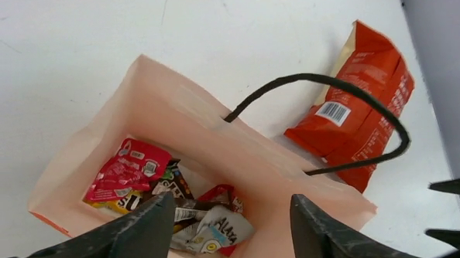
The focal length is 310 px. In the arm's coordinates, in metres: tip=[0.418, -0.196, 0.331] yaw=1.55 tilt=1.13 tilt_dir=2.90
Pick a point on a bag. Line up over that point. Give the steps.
Bag: pixel (157, 106)
Going straight down, the gripper lands at: (150, 216)
Gap right in the picture ≈ -0.024 m, ignoring height (the point only appears right of the landing spot because of the viewpoint)
Gap up in the picture ≈ 0.084 m
Picture right, in the arm's axes = (cos(yaw), sin(yaw)) = (cos(1.55), sin(1.55)) = (0.021, 1.000)
Picture up, in the arm's axes = (-sin(yaw), cos(yaw)) = (-1.000, 0.021)
Move = gap right * picture right + gap up * picture up = -0.024 * (0.021, 1.000) + 0.084 * (-1.000, 0.021) = (-0.085, -0.022) m
Target = tip + move = (0.418, -0.196) + (-0.085, -0.022) = (0.333, -0.218) m
Distance to move = sqrt((-0.085)^2 + (-0.022)^2) = 0.088 m
Already lined up (within 0.02 m)? 0.088 >= 0.02, so no
